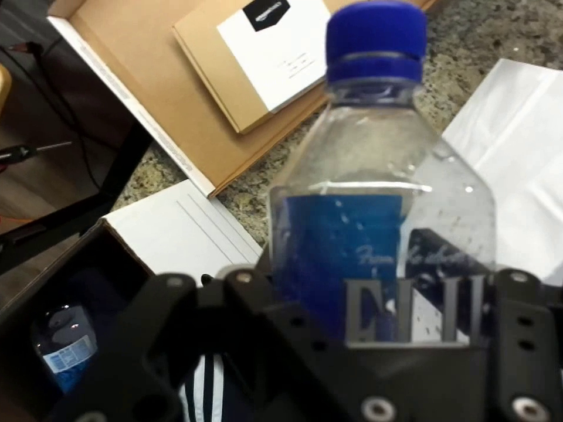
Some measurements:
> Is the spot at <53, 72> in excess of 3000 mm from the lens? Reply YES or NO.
NO
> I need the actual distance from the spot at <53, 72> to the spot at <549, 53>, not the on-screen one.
The distance from the spot at <53, 72> to the spot at <549, 53> is 1432 mm.
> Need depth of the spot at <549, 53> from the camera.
The distance between the lens and the spot at <549, 53> is 551 mm.
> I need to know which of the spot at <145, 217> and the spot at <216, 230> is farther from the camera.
Given the spot at <145, 217> and the spot at <216, 230>, the farther one from the lens is the spot at <216, 230>.
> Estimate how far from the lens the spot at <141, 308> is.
Seen from the camera, the spot at <141, 308> lies at a depth of 107 mm.
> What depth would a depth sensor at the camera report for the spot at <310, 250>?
Seen from the camera, the spot at <310, 250> lies at a depth of 120 mm.
